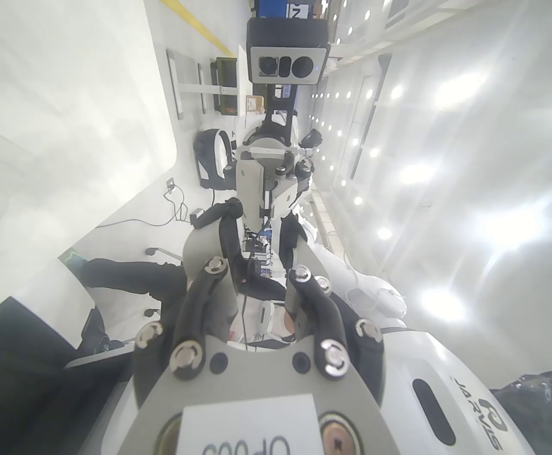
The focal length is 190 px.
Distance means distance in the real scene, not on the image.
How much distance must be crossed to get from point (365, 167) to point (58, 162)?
5.87m

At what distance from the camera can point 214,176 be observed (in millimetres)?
2300

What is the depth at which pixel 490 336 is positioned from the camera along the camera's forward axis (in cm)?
259.7

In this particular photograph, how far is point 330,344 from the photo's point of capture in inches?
2.44

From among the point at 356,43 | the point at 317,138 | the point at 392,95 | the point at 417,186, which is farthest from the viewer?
the point at 356,43

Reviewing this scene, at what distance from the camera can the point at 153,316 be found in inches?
61.43

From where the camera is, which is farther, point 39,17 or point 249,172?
point 39,17

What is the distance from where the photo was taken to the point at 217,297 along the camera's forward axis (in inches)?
3.44

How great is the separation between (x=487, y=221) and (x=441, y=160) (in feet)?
4.12

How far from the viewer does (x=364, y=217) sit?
16.662ft

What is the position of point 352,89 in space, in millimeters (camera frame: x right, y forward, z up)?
(2589, 5720, 4069)

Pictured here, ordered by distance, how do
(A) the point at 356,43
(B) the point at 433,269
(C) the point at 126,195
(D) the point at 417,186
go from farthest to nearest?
(A) the point at 356,43 > (D) the point at 417,186 > (B) the point at 433,269 > (C) the point at 126,195

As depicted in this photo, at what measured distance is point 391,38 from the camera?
4.10m

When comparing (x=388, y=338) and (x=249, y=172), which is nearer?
(x=249, y=172)

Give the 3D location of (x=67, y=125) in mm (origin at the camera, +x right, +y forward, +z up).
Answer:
(-258, 250, 131)

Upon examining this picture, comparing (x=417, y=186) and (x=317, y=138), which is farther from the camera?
(x=417, y=186)

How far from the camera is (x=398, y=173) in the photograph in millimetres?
4150

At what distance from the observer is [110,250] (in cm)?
114.8

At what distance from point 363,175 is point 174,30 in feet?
16.18

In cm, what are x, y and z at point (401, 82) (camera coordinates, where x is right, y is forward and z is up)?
(294.1, 416.5, 312.2)

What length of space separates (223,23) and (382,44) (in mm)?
3838

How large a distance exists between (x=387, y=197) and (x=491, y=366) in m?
3.13

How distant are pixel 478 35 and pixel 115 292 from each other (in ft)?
18.40
